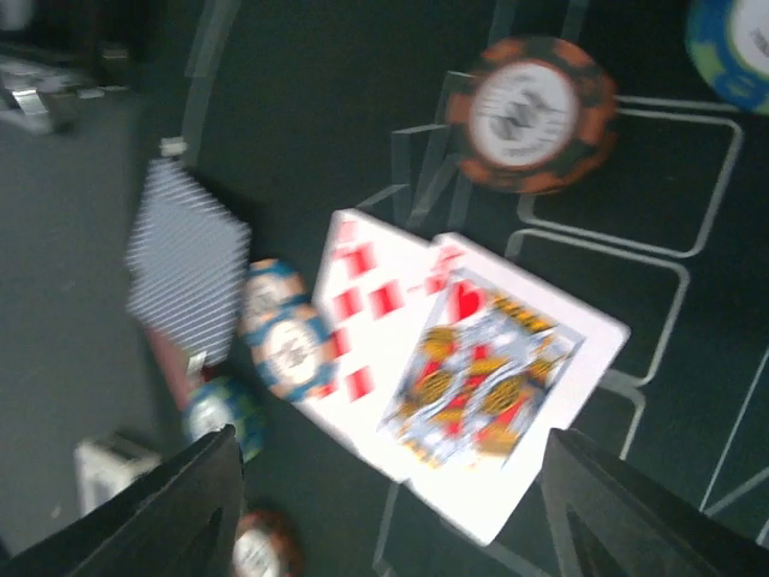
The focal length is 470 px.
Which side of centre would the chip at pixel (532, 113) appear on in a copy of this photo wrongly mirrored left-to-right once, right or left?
left
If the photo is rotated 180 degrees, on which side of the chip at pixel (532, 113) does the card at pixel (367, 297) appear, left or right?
right
